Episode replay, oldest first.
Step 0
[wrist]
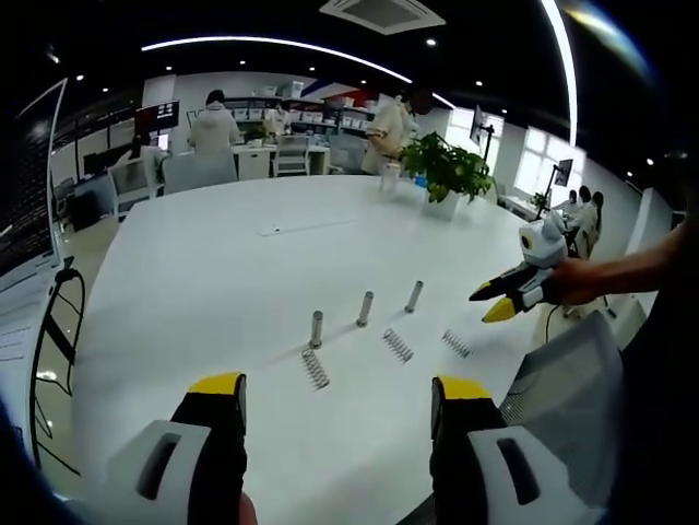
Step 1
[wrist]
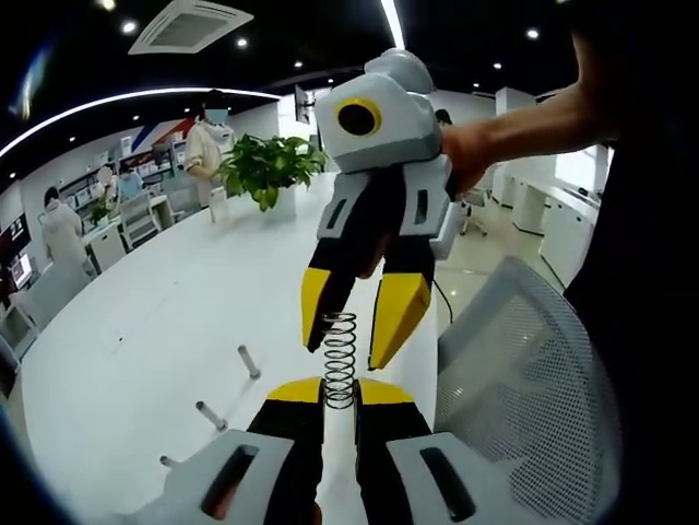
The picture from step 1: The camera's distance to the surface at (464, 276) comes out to 188.0 centimetres.
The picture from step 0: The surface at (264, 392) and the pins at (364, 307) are 17.3 centimetres apart.
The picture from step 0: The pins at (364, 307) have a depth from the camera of 31.9 centimetres.
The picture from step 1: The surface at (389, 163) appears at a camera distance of 14.3 centimetres.
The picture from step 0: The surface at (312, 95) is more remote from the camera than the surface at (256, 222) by 389.9 centimetres.
